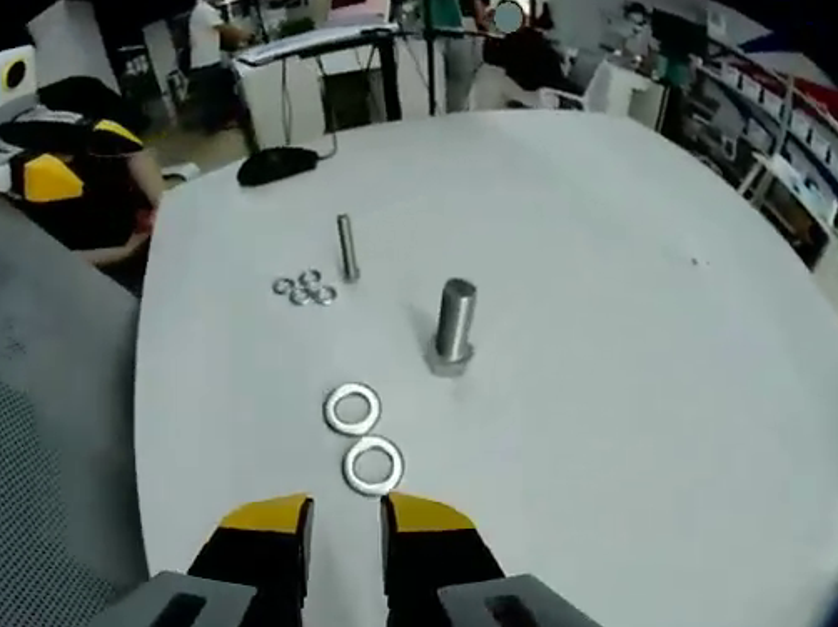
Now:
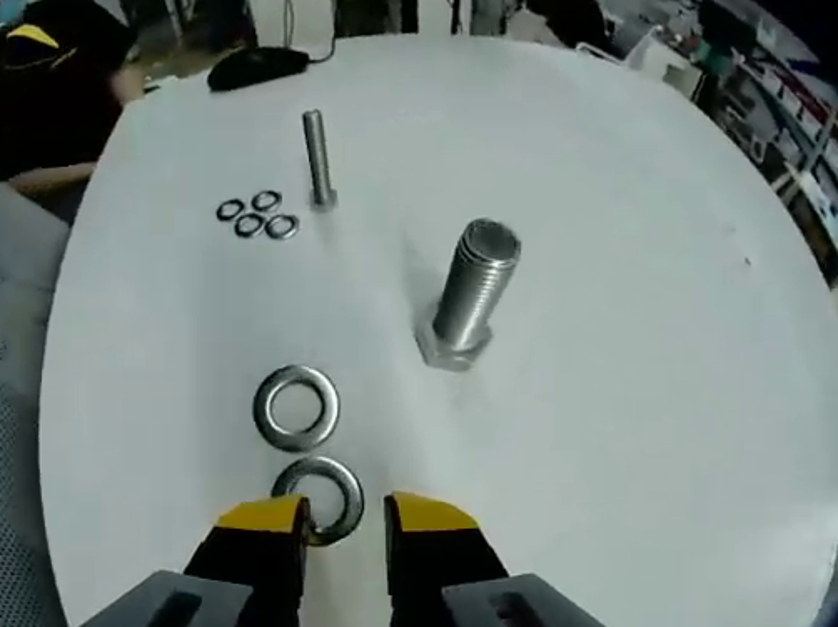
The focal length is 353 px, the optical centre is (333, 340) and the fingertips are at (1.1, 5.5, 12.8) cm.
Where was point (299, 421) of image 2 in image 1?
[356, 417]
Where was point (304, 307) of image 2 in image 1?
[348, 347]
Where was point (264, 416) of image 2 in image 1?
[330, 417]
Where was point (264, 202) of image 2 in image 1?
[308, 279]
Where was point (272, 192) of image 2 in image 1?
[314, 271]
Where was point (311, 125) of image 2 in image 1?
[343, 226]
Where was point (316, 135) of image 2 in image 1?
[346, 232]
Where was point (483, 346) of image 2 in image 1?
[470, 356]
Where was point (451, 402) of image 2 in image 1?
[448, 401]
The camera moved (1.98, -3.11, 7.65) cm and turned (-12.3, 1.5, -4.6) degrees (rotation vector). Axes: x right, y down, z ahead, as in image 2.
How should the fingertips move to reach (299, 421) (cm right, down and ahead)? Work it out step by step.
In image 1: (356, 417)
Lens distortion: small
Corrected for the turn = (356, 417) rotated by (12.3, -1.5, 4.6) degrees = (343, 341)
Disparity in y = 341 - 421 = -80 px
Pixels from centre = 341 - 340 = 1 px
Depth = (focal length * move down - pixels from centre * move ahead) / disparity = (353 * (-3.11) - 1 * 7.65) / (-80) = (-1097.83 - 7.65) / (-80) = -1105.48 / (-80) = 13.8 cm
Right of the camera = (x - centre x) * depth / focal length = (299 - 333) * 13.8 / 353 = -1.3 cm
Down from the camera = (y - centre y) * depth / focal length = (421 - 340) * 13.8 / 353 = 3.2 cm
Offset = (right, down, depth) - fingertips = (-1.3, 3.2, 13.8) - (1.1, 5.5, 12.8) = (-2.4, -2.3, 1.0) cm
If I closed now, would that point be between the fingertips? no
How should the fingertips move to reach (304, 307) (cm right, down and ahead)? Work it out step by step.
In image 1: (348, 347)
Lens distortion: small
Corrected for the turn = (348, 347) rotated by (12.3, -1.5, 4.6) degrees = (341, 271)
Disparity in x = 341 - 304 = 37 px
Pixels from centre = 341 - 333 = 8 px
Depth = (focal length * move right - pixels from centre * move ahead) / disparity = (353 * 1.98 - 8 * 7.65) / 37 = (698.94 - 61.2) / 37 = 637.74 / 37 = 17.2 cm
Right of the camera = (x - centre x) * depth / focal length = (304 - 333) * 17.2 / 353 = -1.4 cm
Down from the camera = (y - centre y) * depth / focal length = (307 - 340) * 17.2 / 353 = -1.6 cm
Offset = (right, down, depth) - fingertips = (-1.4, -1.6, 17.2) - (1.1, 5.5, 12.8) = (-2.5, -7.1, 4.4) cm
If I closed now, would that point be between the fingertips? no
